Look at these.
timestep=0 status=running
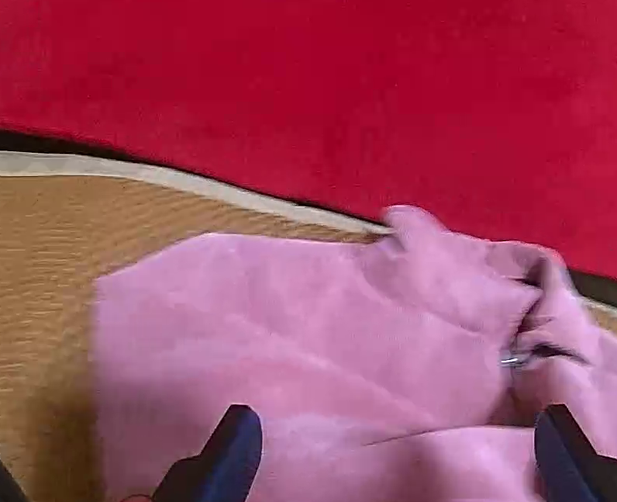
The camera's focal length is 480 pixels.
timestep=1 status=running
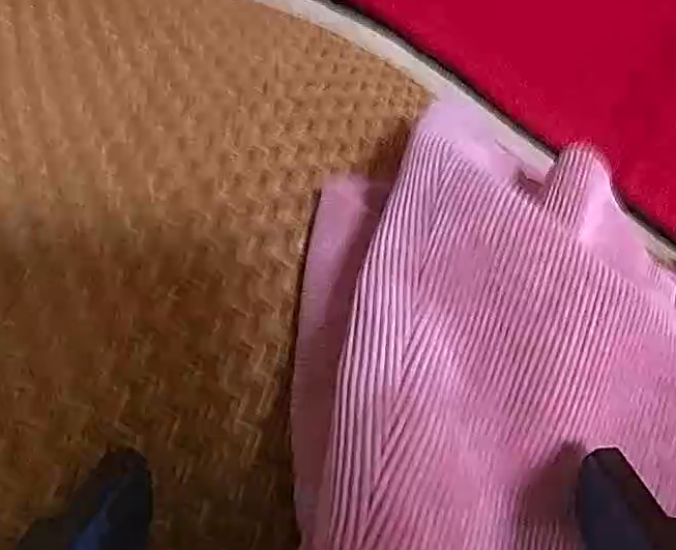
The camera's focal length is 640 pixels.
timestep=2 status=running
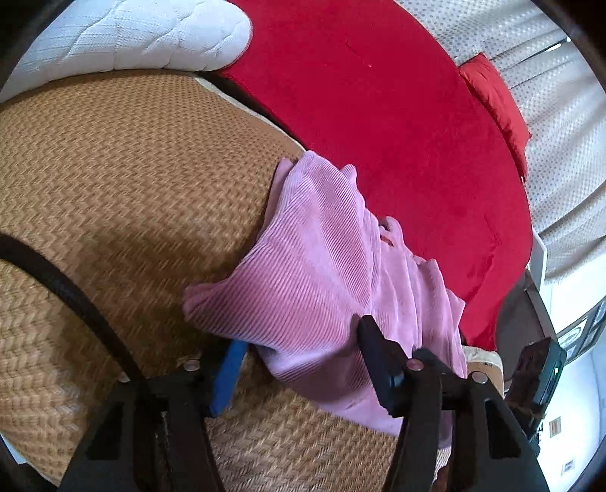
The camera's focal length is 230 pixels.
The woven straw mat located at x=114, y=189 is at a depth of 4.3 inches.
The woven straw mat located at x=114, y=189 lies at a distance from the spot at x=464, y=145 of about 26.6 inches.
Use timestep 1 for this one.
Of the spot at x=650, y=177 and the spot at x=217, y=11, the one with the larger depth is the spot at x=650, y=177.
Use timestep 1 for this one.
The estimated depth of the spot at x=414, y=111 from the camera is 10.6 inches.
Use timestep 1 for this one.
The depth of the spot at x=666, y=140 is 16.0 inches.
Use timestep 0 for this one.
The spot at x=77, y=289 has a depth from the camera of 10.3 inches.
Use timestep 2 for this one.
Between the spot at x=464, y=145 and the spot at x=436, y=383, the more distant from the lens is the spot at x=464, y=145.
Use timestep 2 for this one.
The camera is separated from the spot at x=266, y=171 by 9.5 inches.
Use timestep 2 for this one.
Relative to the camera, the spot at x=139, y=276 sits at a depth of 4.2 inches.
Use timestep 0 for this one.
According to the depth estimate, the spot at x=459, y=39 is 15.9 inches from the camera.
